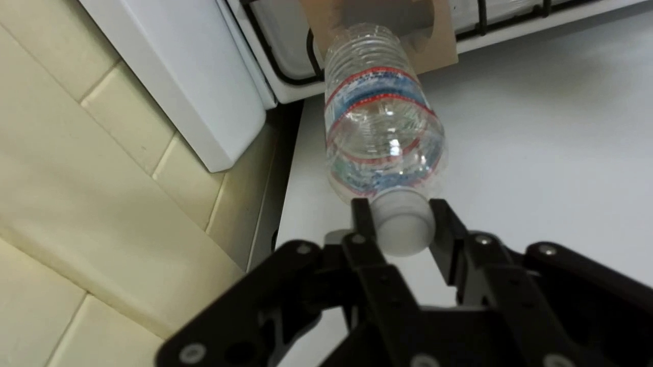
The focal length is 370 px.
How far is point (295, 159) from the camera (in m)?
0.481
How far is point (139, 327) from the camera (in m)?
0.288
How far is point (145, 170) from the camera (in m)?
0.329
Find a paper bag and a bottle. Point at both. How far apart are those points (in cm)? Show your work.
Paper bag: at (416, 18), depth ≈ 30.1 cm
Bottle: at (386, 148), depth ≈ 18.5 cm
Gap in the image plane ≈ 12.3 cm
Depth gap = 30.1 - 18.5 = 11.6 cm
Total distance = √(gap in the image plane² + depth gap²) = √(12.3² + 11.6²) = 16.9 cm
